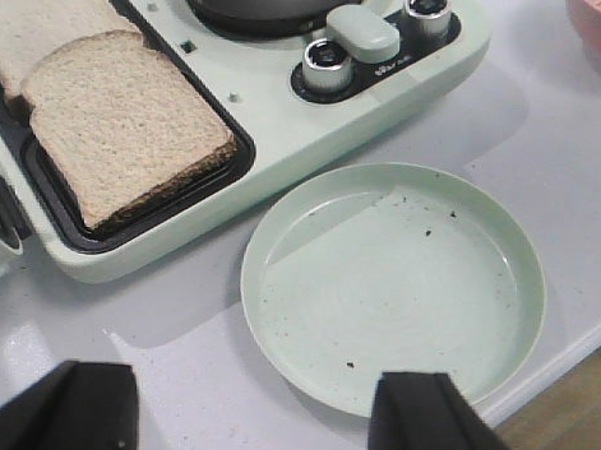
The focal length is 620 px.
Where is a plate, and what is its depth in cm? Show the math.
Pixel: (387, 265)
Endpoints: (244, 304), (540, 269)
Size in pixels = √((540 − 244)² + (304 − 269)²) = 298 px
Actual size ≈ 18.6 cm
Depth = focal length × actual size / size in pixels = 620 × 18.6 / 298 = 38.7 cm
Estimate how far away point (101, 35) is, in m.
0.40
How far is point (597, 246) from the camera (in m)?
0.41
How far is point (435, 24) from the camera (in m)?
0.43
